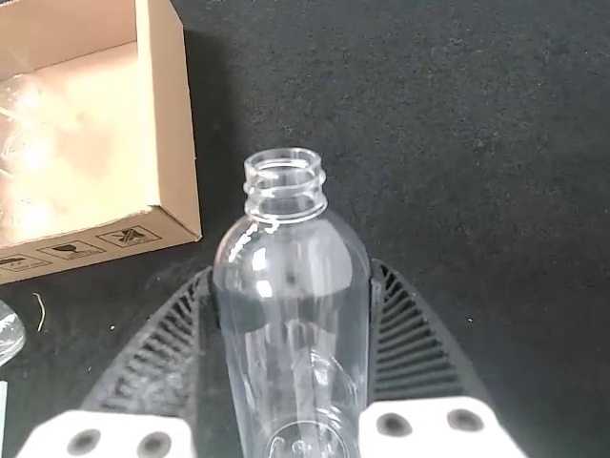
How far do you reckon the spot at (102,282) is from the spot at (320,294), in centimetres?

17.2cm

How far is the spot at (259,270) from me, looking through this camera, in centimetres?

11.1cm

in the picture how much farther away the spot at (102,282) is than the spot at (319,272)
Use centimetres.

12.8cm

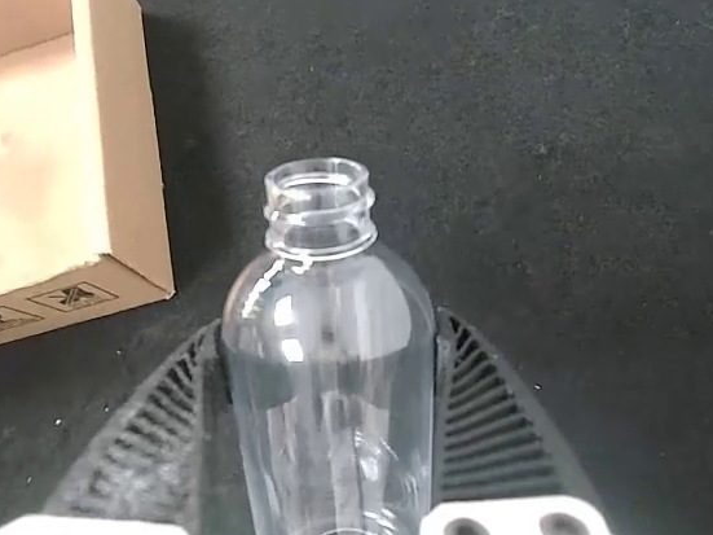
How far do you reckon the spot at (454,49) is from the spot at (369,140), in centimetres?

5.4cm

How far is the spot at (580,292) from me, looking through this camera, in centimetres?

21.0cm

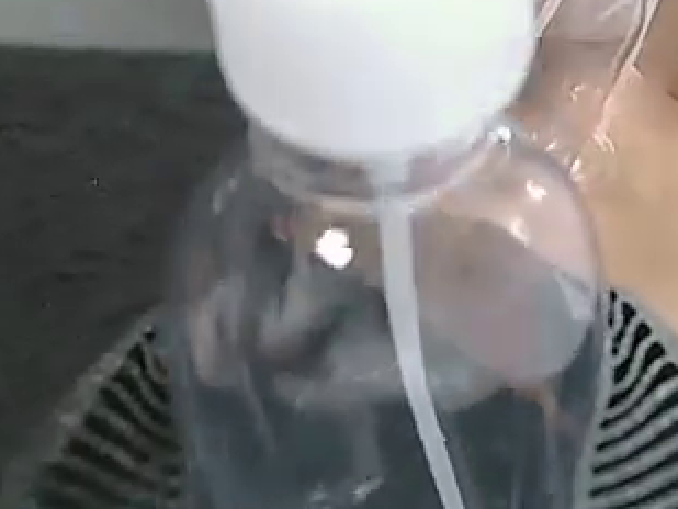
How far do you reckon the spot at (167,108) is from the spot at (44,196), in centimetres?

4.8cm

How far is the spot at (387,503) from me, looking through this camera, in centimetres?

10.9cm

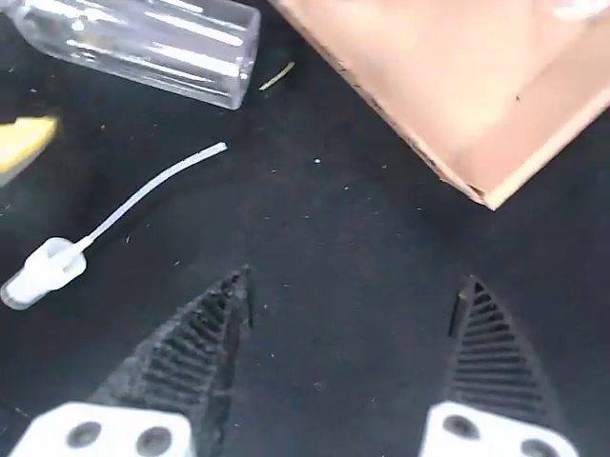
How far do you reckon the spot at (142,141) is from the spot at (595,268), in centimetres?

24.9cm

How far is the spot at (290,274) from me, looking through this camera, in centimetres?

23.5cm

